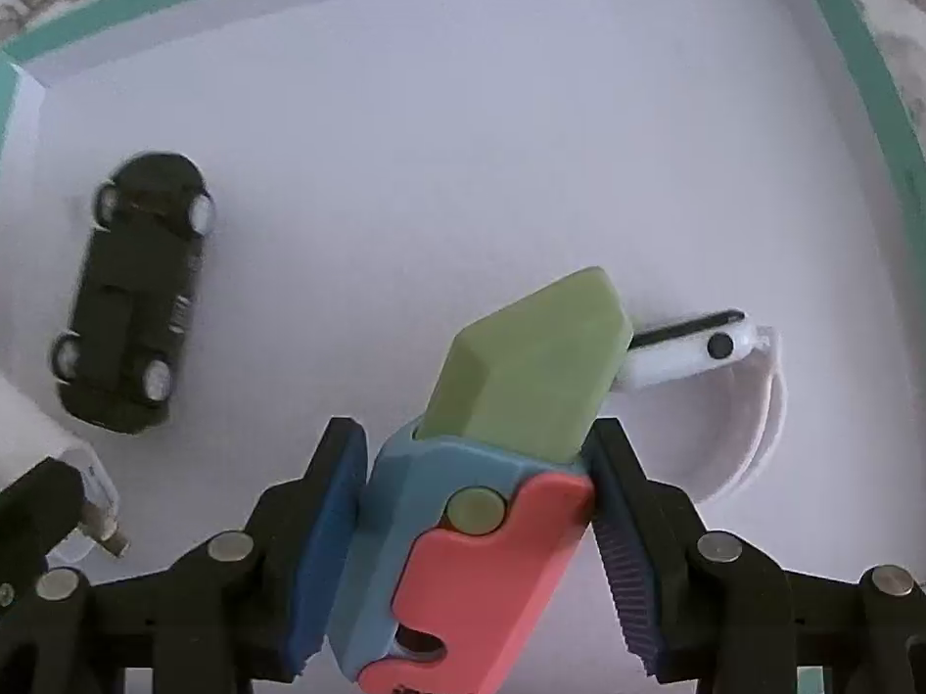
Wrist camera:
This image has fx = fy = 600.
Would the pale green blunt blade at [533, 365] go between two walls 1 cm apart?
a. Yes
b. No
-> b. No
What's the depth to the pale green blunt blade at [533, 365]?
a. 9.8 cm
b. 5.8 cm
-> a. 9.8 cm
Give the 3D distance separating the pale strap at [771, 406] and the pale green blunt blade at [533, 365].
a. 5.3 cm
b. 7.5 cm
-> b. 7.5 cm
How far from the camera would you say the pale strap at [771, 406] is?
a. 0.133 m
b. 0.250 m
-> a. 0.133 m
